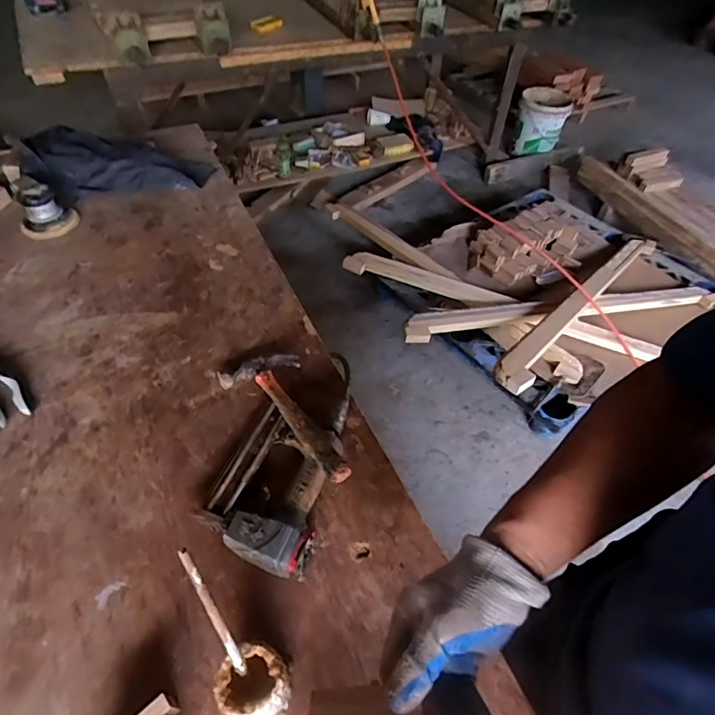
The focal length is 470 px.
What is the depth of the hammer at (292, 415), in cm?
70.6
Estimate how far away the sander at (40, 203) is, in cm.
102.0
